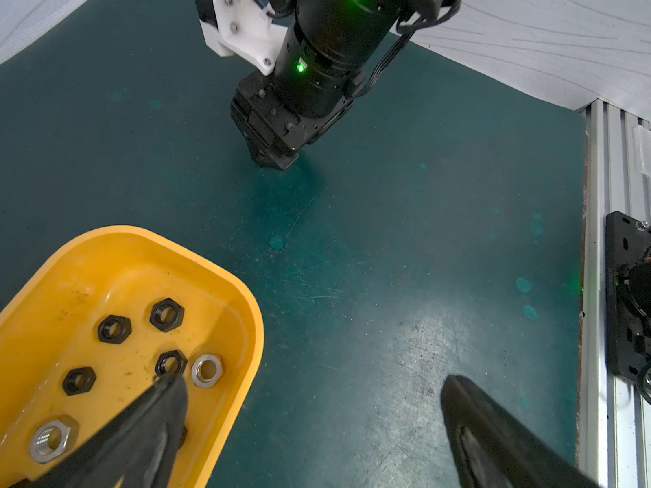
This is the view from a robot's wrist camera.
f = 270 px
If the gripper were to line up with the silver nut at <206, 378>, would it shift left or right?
Measured against the claw, the silver nut at <206, 378> lies left.
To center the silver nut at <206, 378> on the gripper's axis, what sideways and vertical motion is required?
Aligning the claw with the silver nut at <206, 378> in the gripper frame takes 9.1 cm to the left and 11.7 cm down.
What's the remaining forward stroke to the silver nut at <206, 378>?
Projected onto the approach axis, the distance from the fingertips to the silver nut at <206, 378> comes to 9.3 cm.
